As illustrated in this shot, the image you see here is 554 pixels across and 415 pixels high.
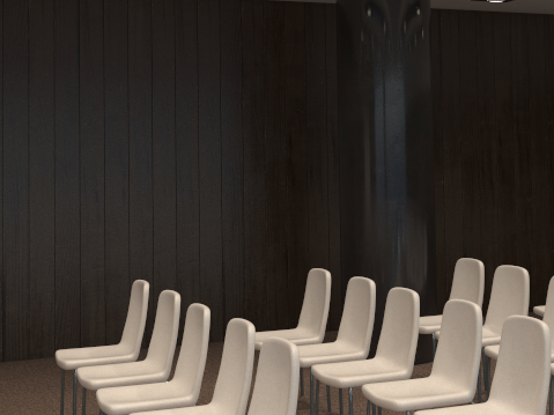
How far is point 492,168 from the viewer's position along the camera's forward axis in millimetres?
10421

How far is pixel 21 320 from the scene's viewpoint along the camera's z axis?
8.79 meters

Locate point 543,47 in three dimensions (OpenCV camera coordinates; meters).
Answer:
(2.84, -1.70, 10.60)

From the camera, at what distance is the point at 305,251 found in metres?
9.70

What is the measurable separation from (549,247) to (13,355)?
5507 mm

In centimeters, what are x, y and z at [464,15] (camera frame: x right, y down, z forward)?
(193, -198, 1024)

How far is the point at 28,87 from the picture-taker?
343 inches

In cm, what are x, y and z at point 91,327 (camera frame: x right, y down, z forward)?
(-159, 102, 900)

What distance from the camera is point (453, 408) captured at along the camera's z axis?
15.9 feet

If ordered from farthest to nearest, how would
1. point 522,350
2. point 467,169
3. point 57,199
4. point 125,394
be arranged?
1. point 467,169
2. point 57,199
3. point 125,394
4. point 522,350

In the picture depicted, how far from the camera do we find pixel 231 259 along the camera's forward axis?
9.43 meters

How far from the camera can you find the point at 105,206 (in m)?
8.99

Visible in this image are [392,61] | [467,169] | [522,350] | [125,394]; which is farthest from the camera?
[467,169]

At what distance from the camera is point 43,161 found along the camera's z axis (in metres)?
8.78

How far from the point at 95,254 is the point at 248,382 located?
454 cm

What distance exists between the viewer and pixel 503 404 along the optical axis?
15.9ft

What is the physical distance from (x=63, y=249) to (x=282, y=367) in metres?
4.88

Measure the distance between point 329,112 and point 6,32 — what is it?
3.06 metres

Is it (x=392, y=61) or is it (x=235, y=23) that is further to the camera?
(x=235, y=23)

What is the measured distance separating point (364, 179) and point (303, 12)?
2.26 meters

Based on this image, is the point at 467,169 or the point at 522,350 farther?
the point at 467,169

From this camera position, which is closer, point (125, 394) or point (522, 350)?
point (522, 350)

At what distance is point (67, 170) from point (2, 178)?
21.2 inches
